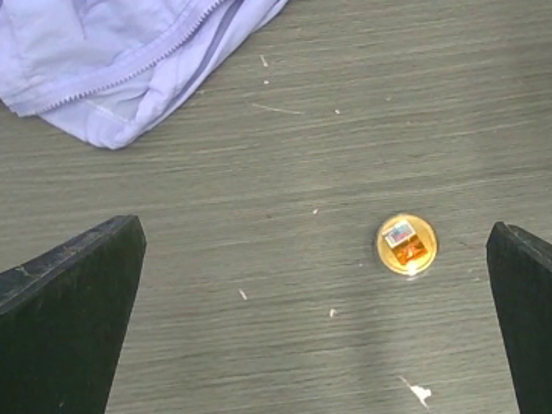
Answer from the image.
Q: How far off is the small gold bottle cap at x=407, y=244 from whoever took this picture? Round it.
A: Approximately 36 cm.
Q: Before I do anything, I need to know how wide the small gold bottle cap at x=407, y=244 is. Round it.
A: Approximately 4 cm.
